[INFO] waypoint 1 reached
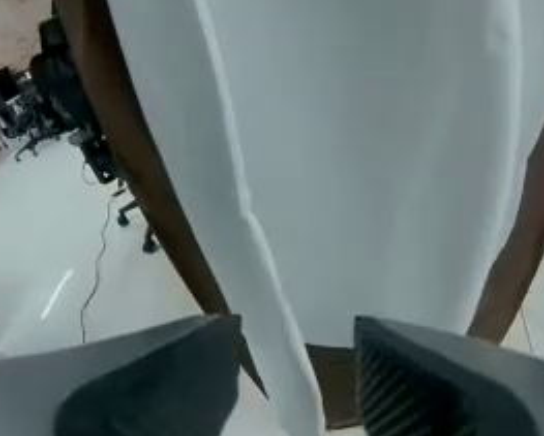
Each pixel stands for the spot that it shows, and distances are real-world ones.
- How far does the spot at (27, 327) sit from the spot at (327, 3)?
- 1974 millimeters.
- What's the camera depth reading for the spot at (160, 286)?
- 1432 millimeters.
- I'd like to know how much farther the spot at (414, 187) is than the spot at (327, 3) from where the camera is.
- 32 millimeters.
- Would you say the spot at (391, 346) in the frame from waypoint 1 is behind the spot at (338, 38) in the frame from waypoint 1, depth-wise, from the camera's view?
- No.
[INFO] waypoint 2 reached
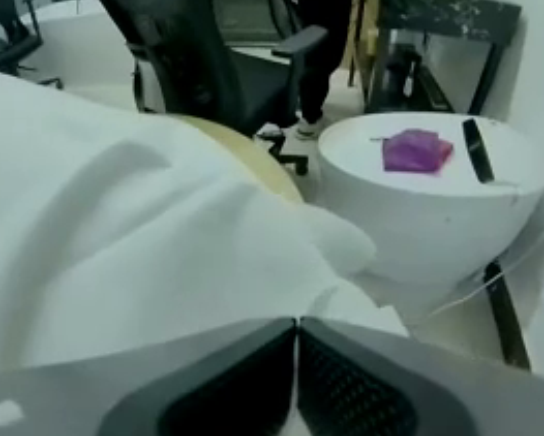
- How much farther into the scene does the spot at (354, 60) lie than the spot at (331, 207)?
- 900 millimeters.
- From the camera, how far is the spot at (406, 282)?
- 1051 millimeters.
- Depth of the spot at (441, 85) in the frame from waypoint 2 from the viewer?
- 1341 millimeters.
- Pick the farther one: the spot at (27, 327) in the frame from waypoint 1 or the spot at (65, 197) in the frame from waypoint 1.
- The spot at (65, 197) in the frame from waypoint 1.
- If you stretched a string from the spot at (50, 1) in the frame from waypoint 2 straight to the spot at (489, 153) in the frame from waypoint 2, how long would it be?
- 3832 millimeters.
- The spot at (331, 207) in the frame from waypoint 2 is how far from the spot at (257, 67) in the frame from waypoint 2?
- 576 millimeters.
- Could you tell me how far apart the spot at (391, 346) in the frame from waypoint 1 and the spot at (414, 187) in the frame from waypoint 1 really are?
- 89 millimeters.
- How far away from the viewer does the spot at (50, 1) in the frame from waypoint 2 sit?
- 2355 millimeters.
